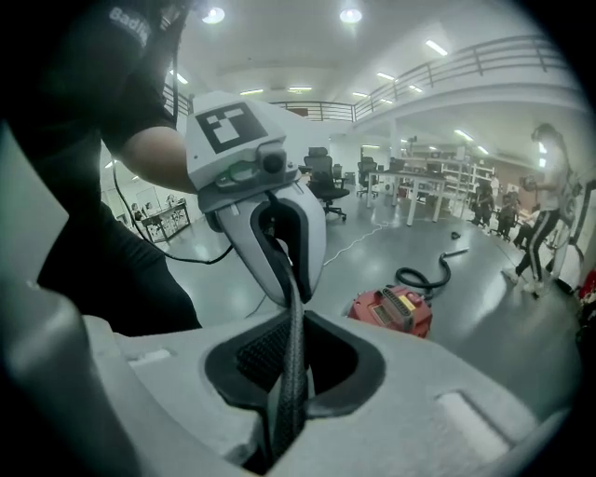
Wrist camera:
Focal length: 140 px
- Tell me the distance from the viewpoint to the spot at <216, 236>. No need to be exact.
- 1.9 m
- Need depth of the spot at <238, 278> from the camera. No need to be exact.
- 1.1 m
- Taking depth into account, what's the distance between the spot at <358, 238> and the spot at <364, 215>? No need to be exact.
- 0.8 m
